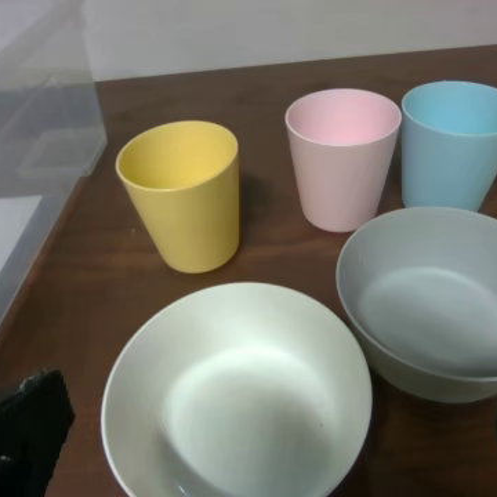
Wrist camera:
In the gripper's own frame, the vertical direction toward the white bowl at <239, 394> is down.
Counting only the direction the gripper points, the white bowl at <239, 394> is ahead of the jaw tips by 0.115 m.
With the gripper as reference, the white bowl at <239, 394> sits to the left.
